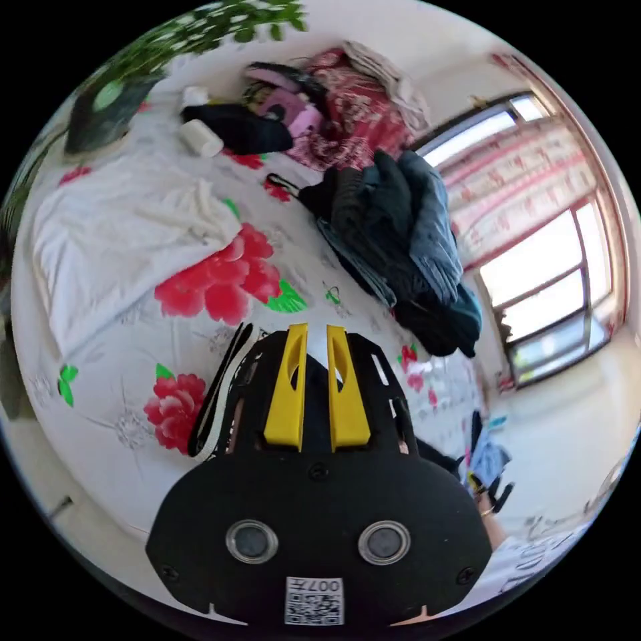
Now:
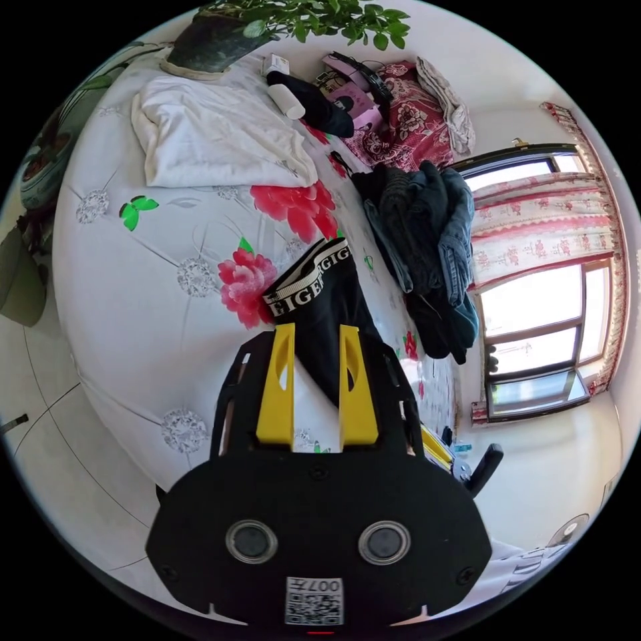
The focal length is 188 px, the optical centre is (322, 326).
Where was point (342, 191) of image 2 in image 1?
[284, 222]
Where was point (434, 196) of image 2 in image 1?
[391, 197]
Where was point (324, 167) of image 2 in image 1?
[255, 202]
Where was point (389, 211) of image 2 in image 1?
[344, 226]
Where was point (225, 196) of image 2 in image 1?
[129, 321]
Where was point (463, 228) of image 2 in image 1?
[435, 224]
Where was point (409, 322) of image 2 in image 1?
[403, 334]
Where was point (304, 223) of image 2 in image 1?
[230, 298]
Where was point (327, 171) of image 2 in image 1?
[260, 204]
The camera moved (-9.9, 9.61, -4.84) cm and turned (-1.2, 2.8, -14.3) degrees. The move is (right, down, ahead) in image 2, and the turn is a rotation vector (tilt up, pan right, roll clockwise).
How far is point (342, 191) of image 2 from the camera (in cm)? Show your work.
Match in image 1: (284, 222)
Lens distortion: too large to triangulate
Depth ≈ 43.3 cm
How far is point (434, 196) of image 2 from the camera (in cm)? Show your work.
Match in image 1: (391, 197)
Lens distortion: too large to triangulate
Depth ≈ 35.1 cm
